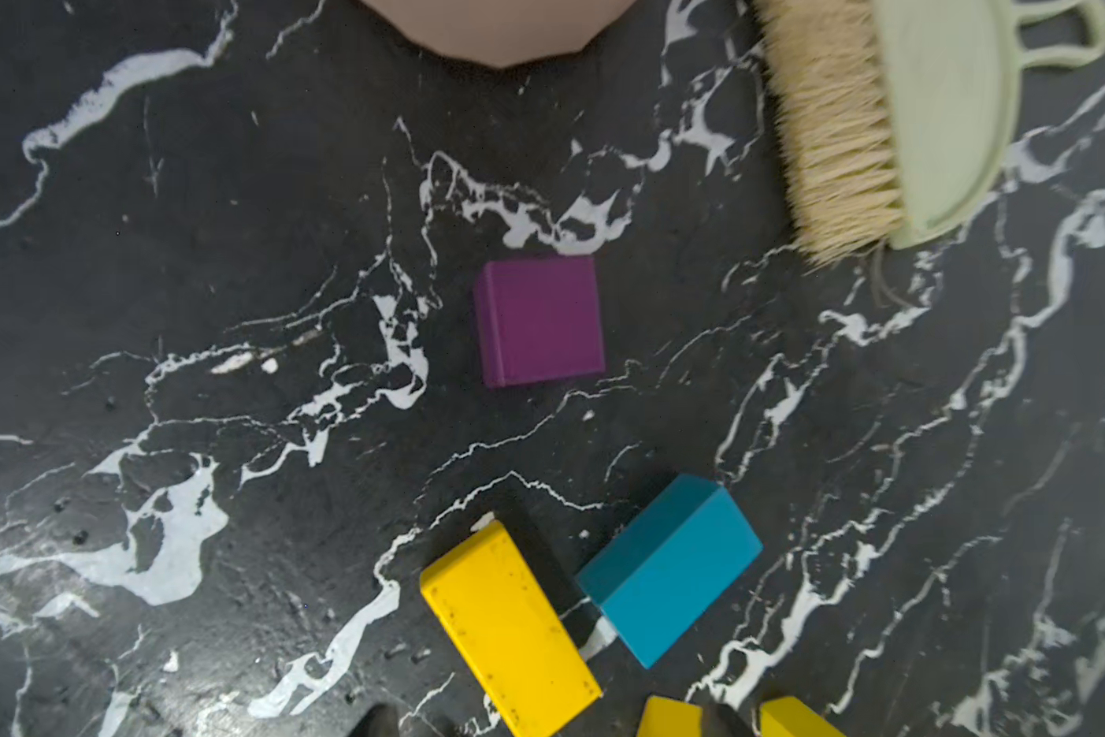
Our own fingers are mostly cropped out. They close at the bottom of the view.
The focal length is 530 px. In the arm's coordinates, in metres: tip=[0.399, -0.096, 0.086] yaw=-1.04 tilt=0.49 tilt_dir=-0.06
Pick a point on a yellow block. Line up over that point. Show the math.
Yellow block: at (483, 593)
Going straight down, the gripper lands at: (495, 606)
Gap right in the picture ≈ -0.002 m
Gap up in the picture ≈ 0.004 m
Picture right, in the arm's axes = (cos(yaw), sin(yaw)) = (cos(-1.04), sin(-1.04)) = (0.506, -0.862)
Picture up, in the arm's axes = (-sin(yaw), cos(yaw)) = (0.862, 0.506)
Move = gap right * picture right + gap up * picture up = -0.002 * (0.506, -0.862) + 0.004 * (0.862, 0.506) = (0.002, 0.004) m
Target = tip + move = (0.399, -0.096) + (0.002, 0.004) = (0.401, -0.092) m
Distance to move = sqrt(0.002^2 + 0.004^2) = 0.004 m
Already lined up (within 0.02 m)? 0.004 < 0.02, so yes
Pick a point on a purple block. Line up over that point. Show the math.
Purple block: at (535, 298)
Going straight down, the gripper lands at: (495, 606)
Gap right in the picture ≈ 0.008 m
Gap up in the picture ≈ 0.080 m
Picture right, in the arm's axes = (cos(yaw), sin(yaw)) = (cos(-1.04), sin(-1.04)) = (0.506, -0.862)
Picture up, in the arm's axes = (-sin(yaw), cos(yaw)) = (0.862, 0.506)
Move = gap right * picture right + gap up * picture up = 0.008 * (0.506, -0.862) + 0.080 * (0.862, 0.506) = (0.073, 0.034) m
Target = tip + move = (0.399, -0.096) + (0.073, 0.034) = (0.472, -0.062) m
Distance to move = sqrt(0.073^2 + 0.034^2) = 0.081 m
Already lined up (within 0.02 m)? 0.081 >= 0.02, so no
